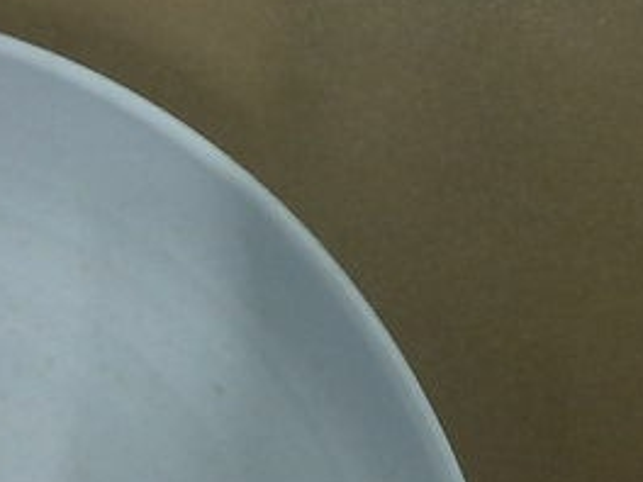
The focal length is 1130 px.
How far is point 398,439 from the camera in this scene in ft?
0.548

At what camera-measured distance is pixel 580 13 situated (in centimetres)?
19.1

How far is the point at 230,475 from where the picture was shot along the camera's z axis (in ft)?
0.608

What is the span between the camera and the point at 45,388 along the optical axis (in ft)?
0.625

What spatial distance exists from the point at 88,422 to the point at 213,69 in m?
0.062

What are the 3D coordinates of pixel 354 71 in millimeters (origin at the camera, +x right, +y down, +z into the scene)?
(6, -29, 193)

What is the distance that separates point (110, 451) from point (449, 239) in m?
0.065

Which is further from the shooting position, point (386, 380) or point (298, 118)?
point (298, 118)

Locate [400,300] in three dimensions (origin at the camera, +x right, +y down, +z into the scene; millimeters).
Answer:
(13, 10, 187)

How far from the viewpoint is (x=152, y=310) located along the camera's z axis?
0.184 meters

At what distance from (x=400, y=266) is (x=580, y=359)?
3.3cm

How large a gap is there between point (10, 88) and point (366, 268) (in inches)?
2.48

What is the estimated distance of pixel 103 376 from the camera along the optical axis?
189 millimetres

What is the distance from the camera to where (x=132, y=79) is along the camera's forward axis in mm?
197

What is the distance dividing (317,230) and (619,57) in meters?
0.060

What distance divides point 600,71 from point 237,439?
86 millimetres

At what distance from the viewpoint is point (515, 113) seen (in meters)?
0.189

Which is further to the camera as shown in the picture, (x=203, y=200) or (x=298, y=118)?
(x=298, y=118)

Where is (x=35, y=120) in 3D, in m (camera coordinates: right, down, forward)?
(-0.044, -0.019, 0.176)

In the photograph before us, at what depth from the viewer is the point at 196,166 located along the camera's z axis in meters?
0.170
